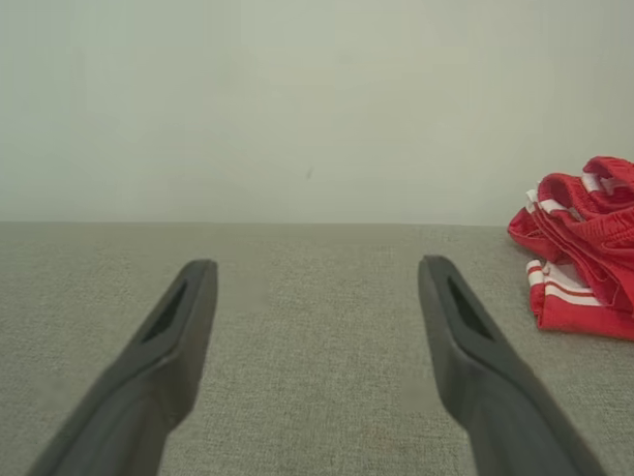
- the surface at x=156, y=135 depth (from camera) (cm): 59.3
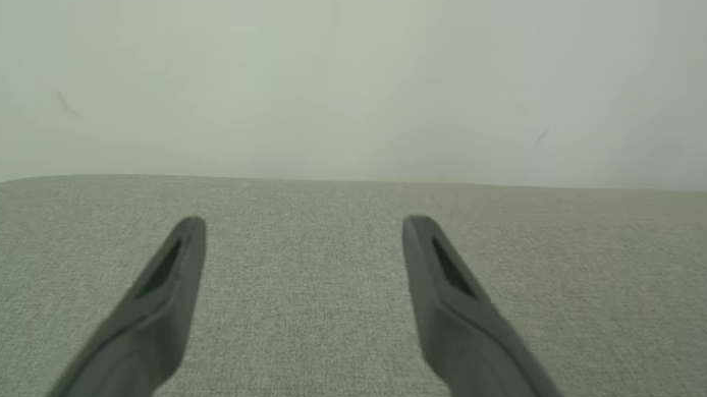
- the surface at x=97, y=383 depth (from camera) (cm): 6.4
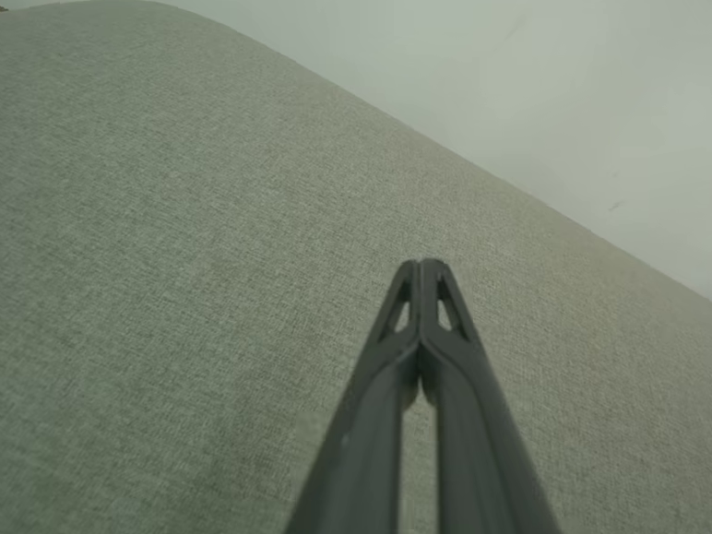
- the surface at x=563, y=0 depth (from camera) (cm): 47.0
